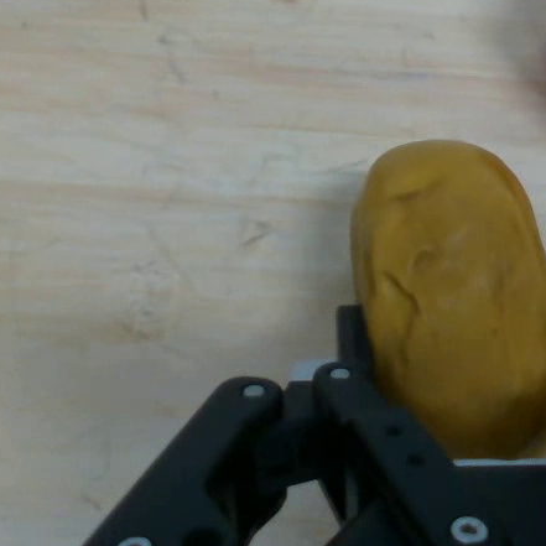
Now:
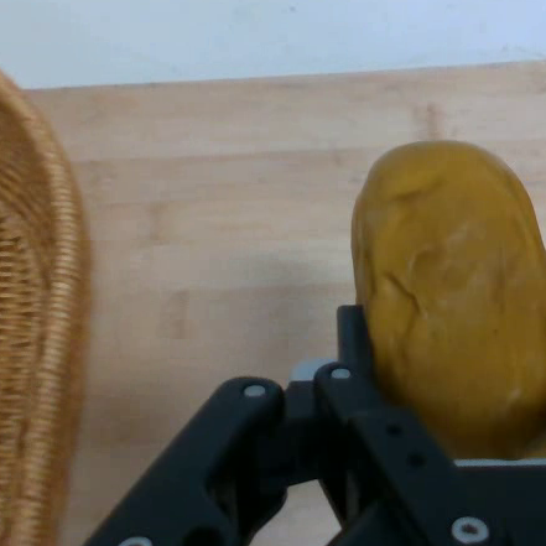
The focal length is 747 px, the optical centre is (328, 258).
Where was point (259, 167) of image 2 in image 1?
[25, 7]
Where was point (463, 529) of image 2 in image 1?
on the gripper
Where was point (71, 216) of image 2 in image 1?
out of view
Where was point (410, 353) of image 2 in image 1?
moved
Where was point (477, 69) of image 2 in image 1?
out of view
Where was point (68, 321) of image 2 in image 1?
out of view
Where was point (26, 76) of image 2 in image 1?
out of view
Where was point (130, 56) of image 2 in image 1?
out of view
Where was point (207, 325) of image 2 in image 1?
out of view
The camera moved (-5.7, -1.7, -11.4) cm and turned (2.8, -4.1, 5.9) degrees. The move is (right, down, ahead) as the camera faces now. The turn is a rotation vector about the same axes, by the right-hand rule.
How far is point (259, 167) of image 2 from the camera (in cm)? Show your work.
Match in image 1: (25, 7)
Lens distortion: small
Without the rotation = (25, 7) rotated by (-2.8, 4.1, -5.9) degrees = (68, 81)
Disparity in x = 68 - 259 = -191 px
Pixels from centre = 68 - 328 = -260 px
Depth = (focal length * move right - pixels from centre * move ahead) / disparity = (747 * (-5.7) - (-260) * (-11.4)) / (-191) = (-4257.9 - 2964) / (-191) = -7221.9 / (-191) = 37.8 cm
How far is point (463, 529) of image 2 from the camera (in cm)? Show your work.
Match in image 1: it moves with the camera, so can't triangulate
Depth by eye: about 9.6 cm
